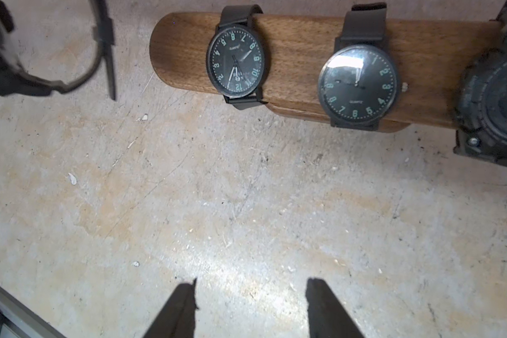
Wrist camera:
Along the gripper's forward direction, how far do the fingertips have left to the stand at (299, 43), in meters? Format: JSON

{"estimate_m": 0.109}

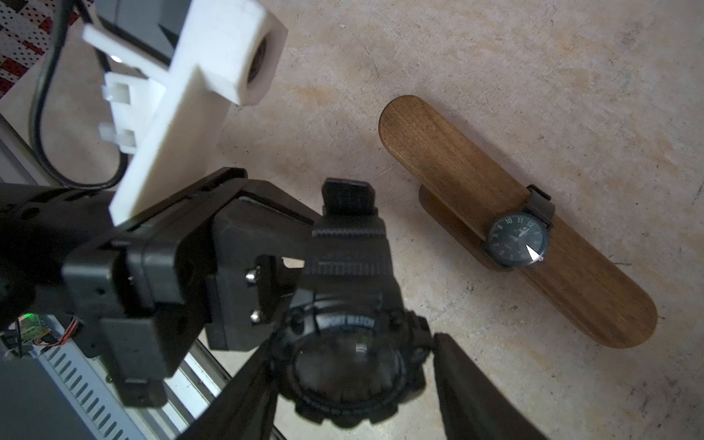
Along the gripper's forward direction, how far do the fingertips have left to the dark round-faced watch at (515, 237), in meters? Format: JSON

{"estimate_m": 0.100}

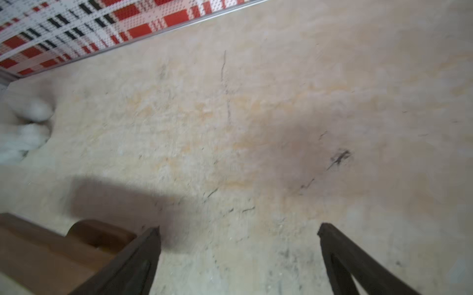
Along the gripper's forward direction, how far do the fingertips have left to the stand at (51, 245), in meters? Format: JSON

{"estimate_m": 0.043}

